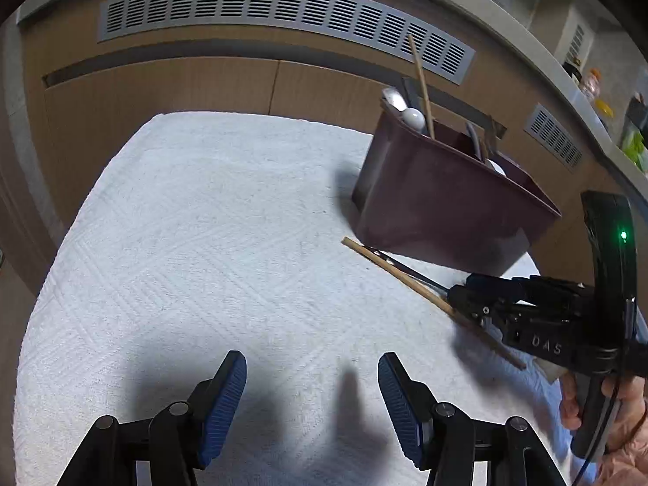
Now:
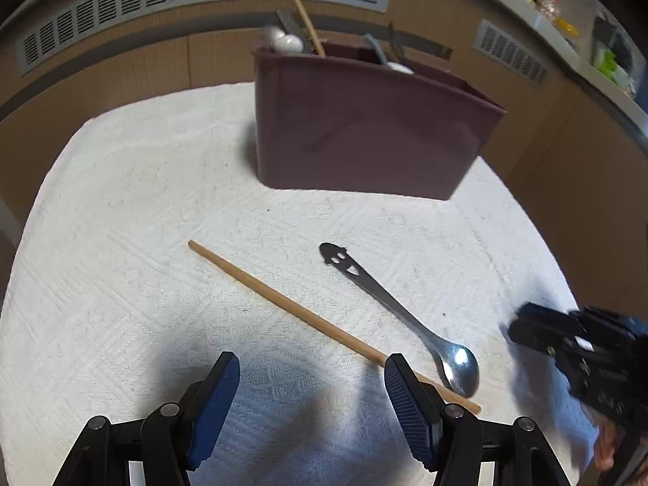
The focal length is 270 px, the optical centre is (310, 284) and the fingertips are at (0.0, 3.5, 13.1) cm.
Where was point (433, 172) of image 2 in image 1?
[492, 258]
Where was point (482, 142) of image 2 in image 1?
[531, 243]
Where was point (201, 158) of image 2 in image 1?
[298, 197]
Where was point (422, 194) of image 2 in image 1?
[478, 273]
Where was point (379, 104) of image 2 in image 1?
[478, 199]
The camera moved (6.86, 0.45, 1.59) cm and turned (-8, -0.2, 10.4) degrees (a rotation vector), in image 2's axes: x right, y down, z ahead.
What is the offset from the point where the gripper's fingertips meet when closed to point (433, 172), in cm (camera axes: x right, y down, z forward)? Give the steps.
In image 1: (492, 258)
Lens distortion: too large to triangulate
Depth ≈ 18.9 cm
Right of the camera ≈ 10.0 cm
Down from the camera ≈ -9.1 cm
From the fingertips = (right, down, depth) - fingertips = (10.0, -9.1, 18.9) - (0.0, 3.5, 13.1) = (10.0, -12.6, 5.8) cm
Would the fingertips close on that exact spot? no
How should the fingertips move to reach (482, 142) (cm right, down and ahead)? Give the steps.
In image 1: (531, 243)
Lens distortion: too large to triangulate
Depth ≈ 15.9 cm
Right of the camera ≈ 13.6 cm
Down from the camera ≈ -11.3 cm
From the fingertips = (right, down, depth) - fingertips = (13.6, -11.3, 15.9) - (0.0, 3.5, 13.1) = (13.6, -14.8, 2.8) cm
Would the fingertips close on that exact spot? no
